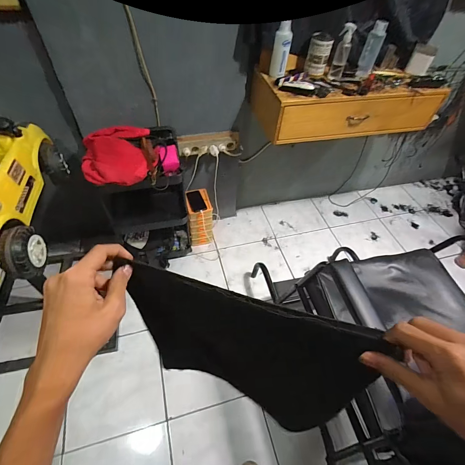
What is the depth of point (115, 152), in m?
1.017
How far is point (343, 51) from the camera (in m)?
1.052
